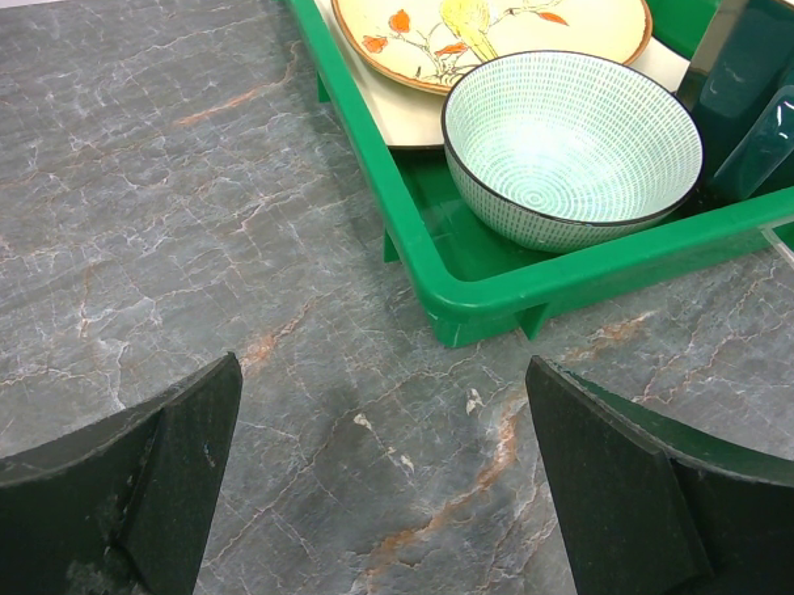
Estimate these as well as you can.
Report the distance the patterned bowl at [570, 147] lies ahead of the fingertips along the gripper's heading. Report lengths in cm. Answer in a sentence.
For the fingertips to be even with the patterned bowl at [570, 147], the arm must advance 14.5 centimetres.
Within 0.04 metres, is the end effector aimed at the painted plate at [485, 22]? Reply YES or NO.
NO
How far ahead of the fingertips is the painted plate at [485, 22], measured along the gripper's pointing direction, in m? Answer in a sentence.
The gripper's remaining advance to be level with the painted plate at [485, 22] is 0.268 metres.
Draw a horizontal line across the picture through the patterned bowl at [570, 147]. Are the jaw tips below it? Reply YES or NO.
YES.
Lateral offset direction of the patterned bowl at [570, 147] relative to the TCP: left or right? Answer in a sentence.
To center on the patterned bowl at [570, 147], the arm must translate right.
